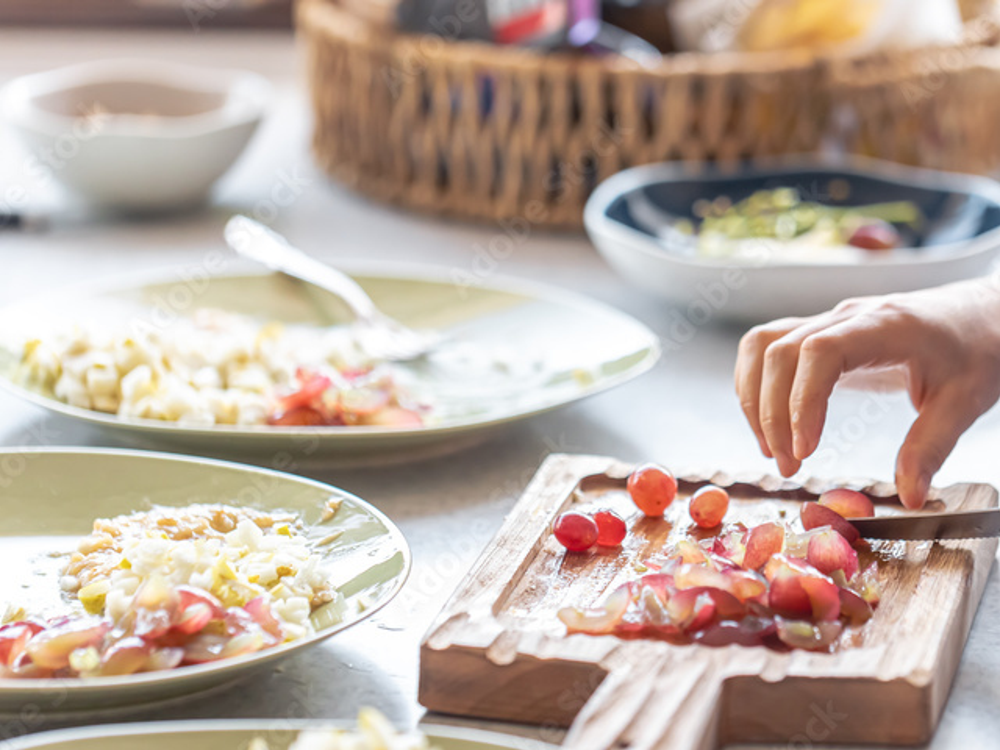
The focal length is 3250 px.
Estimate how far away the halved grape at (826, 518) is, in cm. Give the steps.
Edges: (800, 515), (858, 531)
True size ≈ 2.1 cm
Size in the image = √((858 - 800)² + (531 - 515)²) = 60 px
Distance = focal length · true size / size in the image = 3250 · 2.1 / 60 = 113.8 cm
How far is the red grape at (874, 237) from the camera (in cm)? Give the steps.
Edges: (847, 241), (902, 242)
True size ≈ 2.4 cm
Size in the image = √((902 - 847)² + (242 - 241)²) = 55 px
Distance = focal length · true size / size in the image = 3250 · 2.4 / 55 = 141.8 cm
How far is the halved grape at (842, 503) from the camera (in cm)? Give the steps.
Edges: (819, 497), (874, 509)
True size ≈ 2.0 cm
Size in the image = √((874 - 819)² + (509 - 497)²) = 56 px
Distance = focal length · true size / size in the image = 3250 · 2.0 / 56 = 116.1 cm
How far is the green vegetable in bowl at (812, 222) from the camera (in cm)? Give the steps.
Edges: (676, 223), (920, 222)
True size ≈ 11.0 cm
Size in the image = √((920 - 676)² + (223 - 222)²) = 244 px
Distance = focal length · true size / size in the image = 3250 · 11.0 / 244 = 146.5 cm
